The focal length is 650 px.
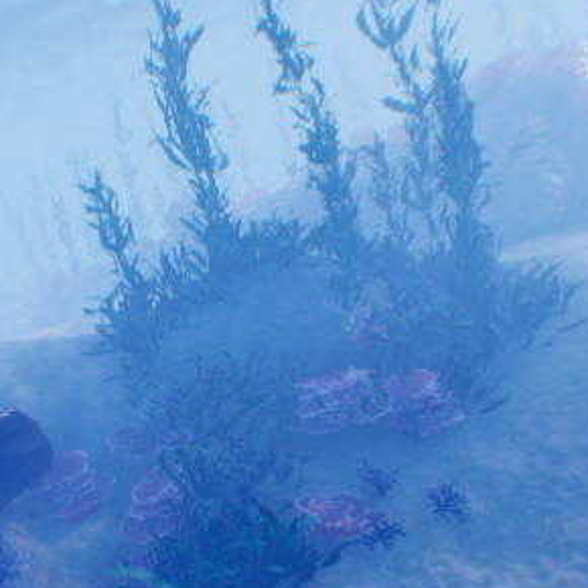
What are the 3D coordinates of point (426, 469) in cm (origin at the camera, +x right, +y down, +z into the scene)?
(183, 255, 936)

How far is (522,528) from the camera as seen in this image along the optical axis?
802 cm

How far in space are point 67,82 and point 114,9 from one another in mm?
14504

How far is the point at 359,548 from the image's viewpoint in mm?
8304

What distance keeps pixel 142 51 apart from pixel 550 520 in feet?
147

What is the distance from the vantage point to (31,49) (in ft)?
116

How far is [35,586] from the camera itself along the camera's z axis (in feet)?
24.9

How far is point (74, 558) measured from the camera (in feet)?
28.5

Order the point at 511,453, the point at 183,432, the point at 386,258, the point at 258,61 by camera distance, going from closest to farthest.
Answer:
1. the point at 511,453
2. the point at 183,432
3. the point at 386,258
4. the point at 258,61

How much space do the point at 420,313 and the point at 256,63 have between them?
6575 centimetres

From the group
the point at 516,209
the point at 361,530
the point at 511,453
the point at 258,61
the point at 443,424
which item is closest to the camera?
the point at 361,530

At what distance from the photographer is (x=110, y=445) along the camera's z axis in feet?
35.1

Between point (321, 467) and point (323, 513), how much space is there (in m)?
1.34

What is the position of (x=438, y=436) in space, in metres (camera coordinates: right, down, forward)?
(2.09, 2.20, 9.93)

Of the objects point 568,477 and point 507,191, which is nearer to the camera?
point 568,477

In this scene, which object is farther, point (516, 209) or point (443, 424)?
point (516, 209)

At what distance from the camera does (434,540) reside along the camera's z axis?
816cm

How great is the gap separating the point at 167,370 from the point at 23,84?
37.4 metres

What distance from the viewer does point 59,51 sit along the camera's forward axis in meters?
37.9

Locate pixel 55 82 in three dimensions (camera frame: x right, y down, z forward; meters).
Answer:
(-16.40, -13.98, 45.25)

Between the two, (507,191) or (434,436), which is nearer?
(434,436)

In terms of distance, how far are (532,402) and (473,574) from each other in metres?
3.17

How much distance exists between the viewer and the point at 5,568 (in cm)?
769
